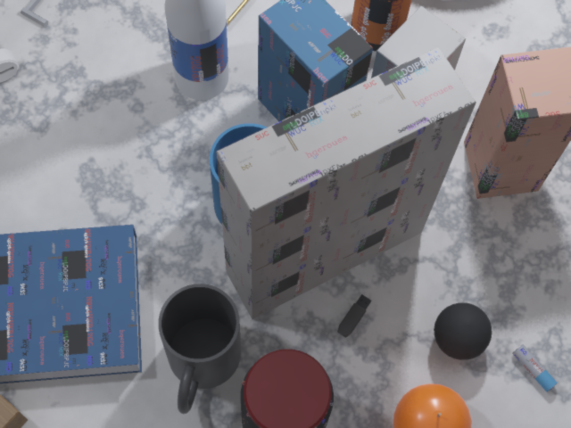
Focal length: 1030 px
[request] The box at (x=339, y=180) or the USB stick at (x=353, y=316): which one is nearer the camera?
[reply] box
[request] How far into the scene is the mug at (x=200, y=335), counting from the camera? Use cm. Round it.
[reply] 102
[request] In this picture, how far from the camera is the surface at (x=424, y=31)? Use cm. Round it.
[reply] 105
